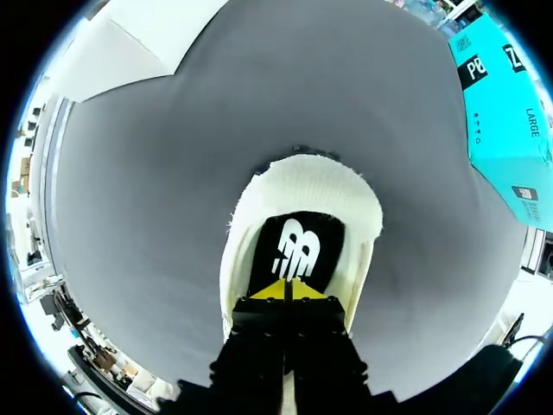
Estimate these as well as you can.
[request] distance from camera to point 387,333?
[reply] Relative to the camera, point 387,333 sits at a depth of 18.5 centimeters.
[request] Tell which is farther away: point 415,148 or the black insole at 299,244.
[reply] Seen from the camera, of point 415,148 and the black insole at 299,244 the further one is point 415,148.
[request] How far into the scene is point 409,98, counting from the camera?
[reply] Along the camera's viewing axis, point 409,98 is 14.2 centimeters out.
[request] What's the distance to point 414,128 from the camera position?
[reply] By my estimate, point 414,128 is 14.8 centimeters from the camera.
[request] Can you measure point 414,128 to the black insole at 299,244?
[reply] The distance separating point 414,128 and the black insole at 299,244 is roughly 17.3 centimeters.
